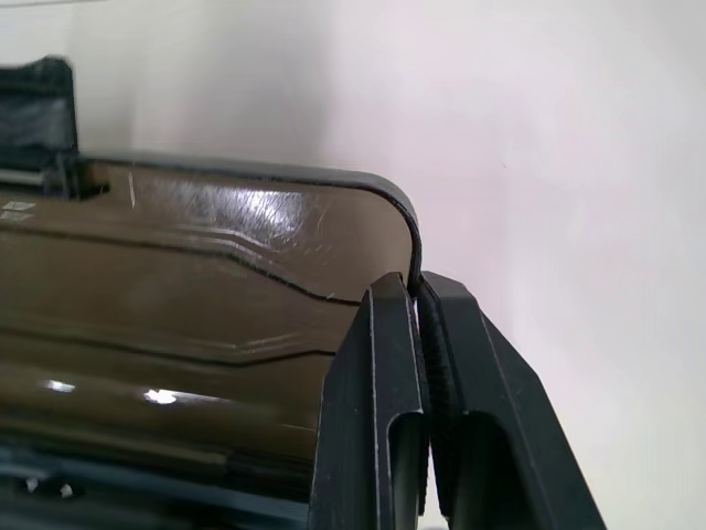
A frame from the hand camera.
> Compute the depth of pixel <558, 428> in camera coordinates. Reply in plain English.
From the viewpoint of this photo, pixel <558, 428> is 6.0 cm away.
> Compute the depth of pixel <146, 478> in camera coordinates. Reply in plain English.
From the viewpoint of this photo, pixel <146, 478> is 11.9 cm away.
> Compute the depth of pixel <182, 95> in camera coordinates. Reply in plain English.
From the viewpoint of this photo, pixel <182, 95> is 17.1 cm away.
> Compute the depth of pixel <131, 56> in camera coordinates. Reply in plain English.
From the viewpoint of this photo, pixel <131, 56> is 17.6 cm away.
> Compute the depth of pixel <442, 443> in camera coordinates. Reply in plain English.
From the viewpoint of this photo, pixel <442, 443> is 6.4 cm away.
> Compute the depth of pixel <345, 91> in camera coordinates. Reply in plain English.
From the viewpoint of this photo, pixel <345, 91> is 16.7 cm away.
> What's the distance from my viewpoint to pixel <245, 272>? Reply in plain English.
Pixel <245, 272> appears at a camera distance of 11.5 cm.
